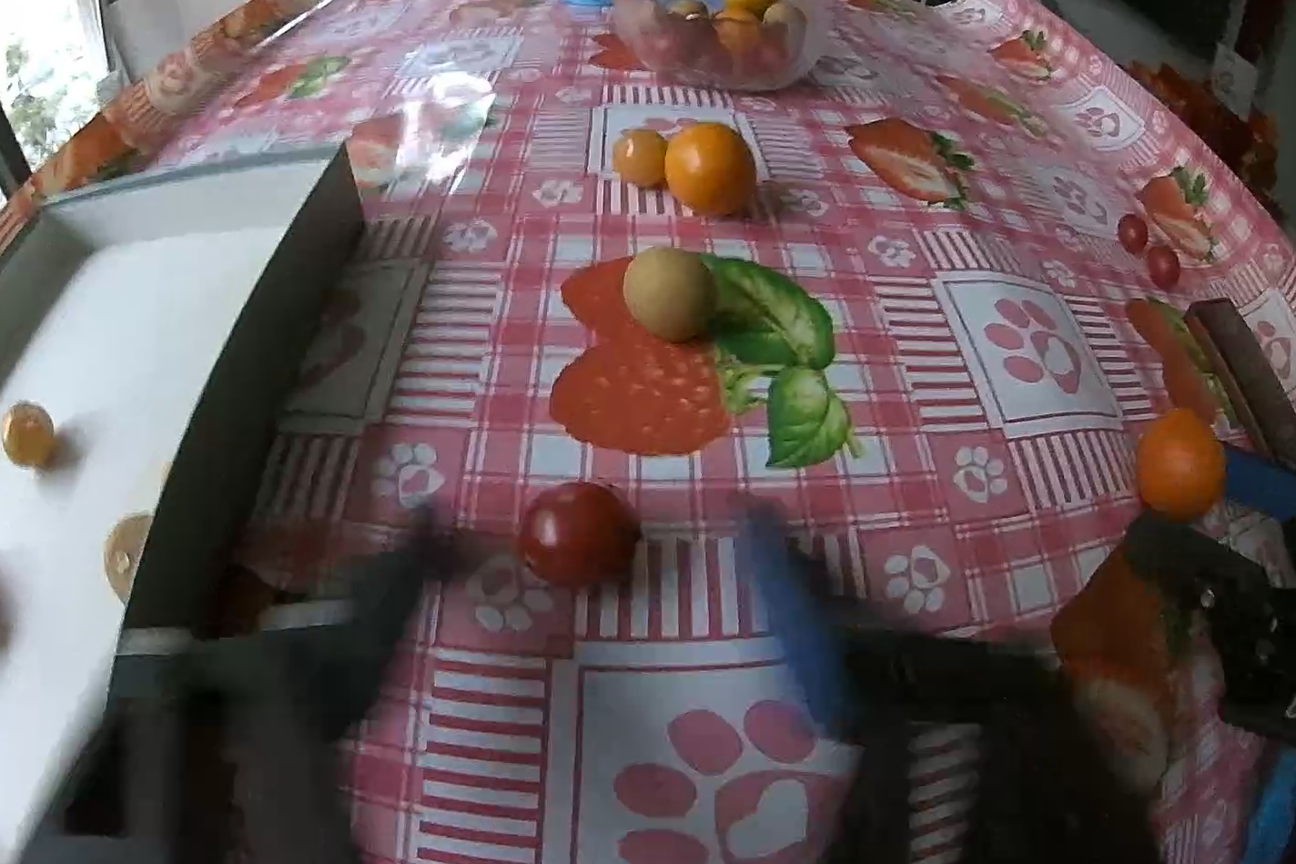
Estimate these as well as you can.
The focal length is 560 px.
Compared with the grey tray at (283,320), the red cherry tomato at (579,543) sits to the right in the photo.
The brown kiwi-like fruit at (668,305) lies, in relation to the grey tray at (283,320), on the right side of it in the image.
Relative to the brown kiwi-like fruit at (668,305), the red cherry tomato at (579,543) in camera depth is closer.
